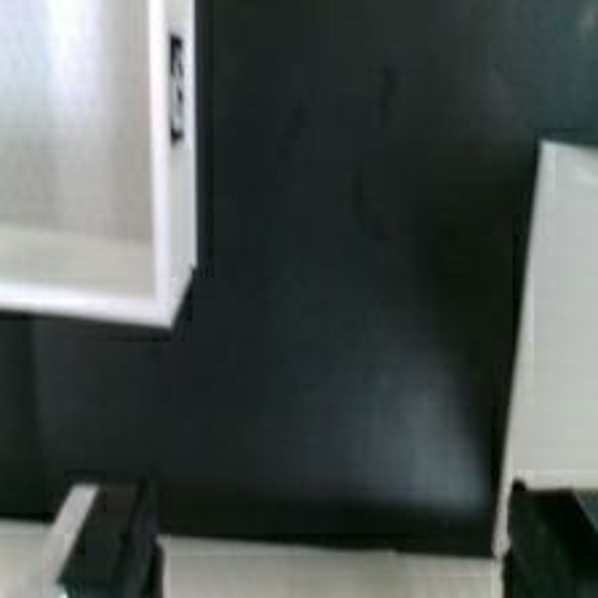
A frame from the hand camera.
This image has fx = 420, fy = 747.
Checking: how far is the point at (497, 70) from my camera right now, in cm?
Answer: 17.5
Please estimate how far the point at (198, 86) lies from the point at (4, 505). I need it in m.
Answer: 0.147
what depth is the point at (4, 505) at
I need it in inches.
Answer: 7.9
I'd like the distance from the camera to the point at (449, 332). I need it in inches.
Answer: 7.6
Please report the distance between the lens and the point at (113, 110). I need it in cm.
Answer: 17.0
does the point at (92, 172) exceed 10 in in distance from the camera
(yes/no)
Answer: no
